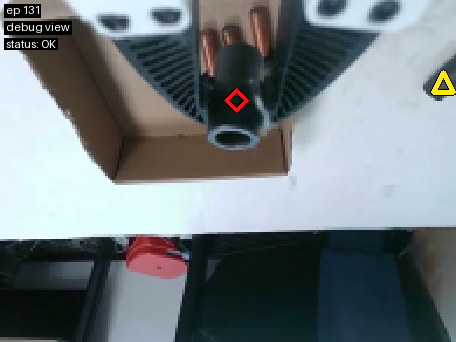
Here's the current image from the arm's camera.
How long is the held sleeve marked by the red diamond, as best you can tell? 0.042 metres.
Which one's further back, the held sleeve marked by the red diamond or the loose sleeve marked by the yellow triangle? The loose sleeve.
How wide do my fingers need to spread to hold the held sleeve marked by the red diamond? 0.020 metres.
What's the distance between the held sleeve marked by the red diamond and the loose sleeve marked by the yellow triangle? 0.192 metres.
